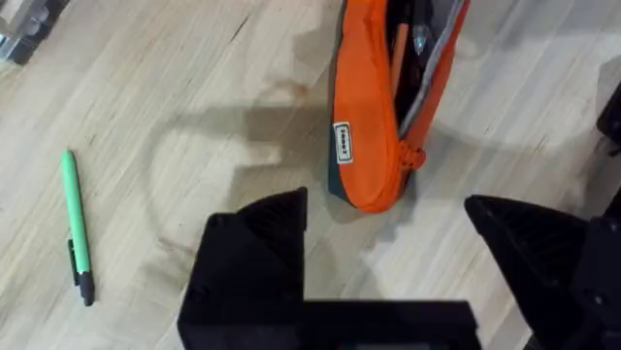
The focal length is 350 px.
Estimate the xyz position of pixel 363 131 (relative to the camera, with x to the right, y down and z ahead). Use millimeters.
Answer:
(48, -41, 306)

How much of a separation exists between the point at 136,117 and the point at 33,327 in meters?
0.218

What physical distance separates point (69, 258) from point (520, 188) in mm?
470

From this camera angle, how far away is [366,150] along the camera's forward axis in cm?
30.3

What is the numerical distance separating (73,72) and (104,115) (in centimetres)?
4.7

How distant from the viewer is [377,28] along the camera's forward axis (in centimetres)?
30.2

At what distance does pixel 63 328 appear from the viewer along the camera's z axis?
0.334 m

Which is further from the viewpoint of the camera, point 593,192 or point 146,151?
point 593,192

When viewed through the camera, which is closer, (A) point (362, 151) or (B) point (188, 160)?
(A) point (362, 151)

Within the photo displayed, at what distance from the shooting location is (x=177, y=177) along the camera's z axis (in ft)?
1.127

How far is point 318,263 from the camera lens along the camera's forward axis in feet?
1.200

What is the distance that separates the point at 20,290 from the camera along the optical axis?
32.8 cm

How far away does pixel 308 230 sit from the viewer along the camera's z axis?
14.29 inches

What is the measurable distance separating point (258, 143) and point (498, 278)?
30.3 centimetres

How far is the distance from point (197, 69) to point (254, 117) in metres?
0.071

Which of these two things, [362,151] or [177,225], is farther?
[177,225]

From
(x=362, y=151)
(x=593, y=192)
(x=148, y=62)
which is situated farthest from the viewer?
(x=593, y=192)

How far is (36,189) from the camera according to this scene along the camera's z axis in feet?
1.072

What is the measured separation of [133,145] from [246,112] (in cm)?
11.2

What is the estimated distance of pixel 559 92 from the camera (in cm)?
39.7

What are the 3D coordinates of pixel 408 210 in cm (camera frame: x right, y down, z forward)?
(10.7, 3.4, 37.7)

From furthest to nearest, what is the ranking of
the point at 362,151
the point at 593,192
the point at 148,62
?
the point at 593,192
the point at 148,62
the point at 362,151

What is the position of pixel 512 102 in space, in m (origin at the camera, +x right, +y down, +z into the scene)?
(0.226, -0.084, 0.389)
